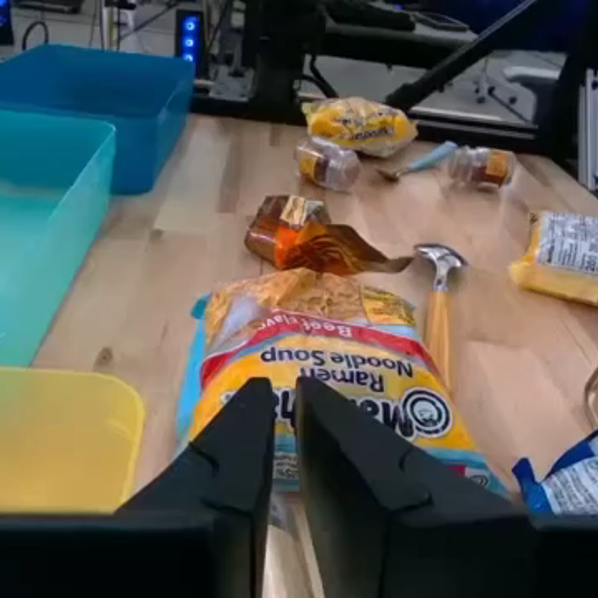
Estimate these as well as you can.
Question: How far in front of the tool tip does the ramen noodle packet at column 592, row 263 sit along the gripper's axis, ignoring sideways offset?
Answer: about 10.4 in

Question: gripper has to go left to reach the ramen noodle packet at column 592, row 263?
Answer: no

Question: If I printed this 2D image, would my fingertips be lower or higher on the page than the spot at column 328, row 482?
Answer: higher

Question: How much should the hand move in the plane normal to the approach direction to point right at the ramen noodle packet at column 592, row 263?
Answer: right by 9.3 in and down by 1.8 in

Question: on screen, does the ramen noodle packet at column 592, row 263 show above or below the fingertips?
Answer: above

